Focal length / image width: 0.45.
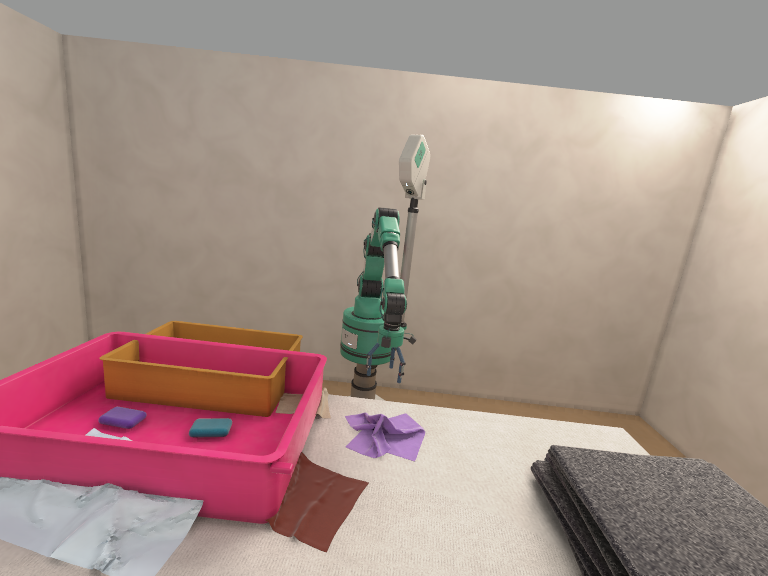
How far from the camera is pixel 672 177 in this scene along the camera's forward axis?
113.88 inches

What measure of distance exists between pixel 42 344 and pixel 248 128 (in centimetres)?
244.9

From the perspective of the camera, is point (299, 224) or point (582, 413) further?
point (582, 413)

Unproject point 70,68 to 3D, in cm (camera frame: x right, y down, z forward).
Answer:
(-250.7, -175.5, 285.6)

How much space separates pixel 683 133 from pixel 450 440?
3.086m

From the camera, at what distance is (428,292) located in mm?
3174

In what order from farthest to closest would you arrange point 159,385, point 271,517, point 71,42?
1. point 71,42
2. point 159,385
3. point 271,517

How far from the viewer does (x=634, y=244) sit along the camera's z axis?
3.022 metres

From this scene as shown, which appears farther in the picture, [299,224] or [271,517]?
[299,224]

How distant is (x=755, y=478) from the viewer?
2.308 meters

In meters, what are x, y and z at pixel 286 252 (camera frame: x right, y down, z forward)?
(-0.856, -0.312, 3.135)

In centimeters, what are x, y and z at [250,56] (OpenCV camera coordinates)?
(-104.4, -181.1, 279.4)

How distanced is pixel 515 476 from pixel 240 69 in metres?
3.275

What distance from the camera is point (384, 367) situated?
3351 millimetres

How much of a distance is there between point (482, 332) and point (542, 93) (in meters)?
2.003

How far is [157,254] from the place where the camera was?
3177mm

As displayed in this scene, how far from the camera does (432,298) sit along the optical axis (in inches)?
125.40

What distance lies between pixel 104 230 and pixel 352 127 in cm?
235.7

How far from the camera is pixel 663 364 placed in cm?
315.5

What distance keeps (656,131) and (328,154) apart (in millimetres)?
2614

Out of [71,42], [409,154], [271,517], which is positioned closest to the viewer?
[271,517]

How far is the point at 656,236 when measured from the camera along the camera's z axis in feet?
9.846
